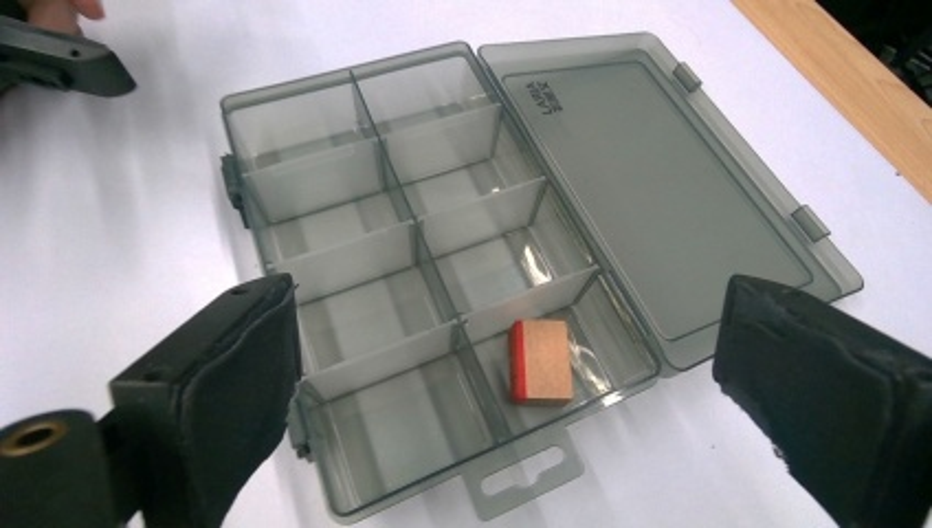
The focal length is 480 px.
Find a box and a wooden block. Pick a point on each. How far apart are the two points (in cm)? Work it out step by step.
Box: at (577, 236), depth ≈ 21.1 cm
Wooden block: at (539, 337), depth ≈ 20.9 cm
Difference across the image ≈ 4.7 cm
Depth difference = 21.1 - 20.9 = 0.2 cm
Distance = √(difference across the image² + depth difference²) = √(4.7² + 0.2²) = 4.7 cm
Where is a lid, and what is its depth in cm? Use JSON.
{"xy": [693, 218], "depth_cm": 26.1}
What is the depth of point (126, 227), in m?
0.240
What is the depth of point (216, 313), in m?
0.076
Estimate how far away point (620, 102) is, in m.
0.291
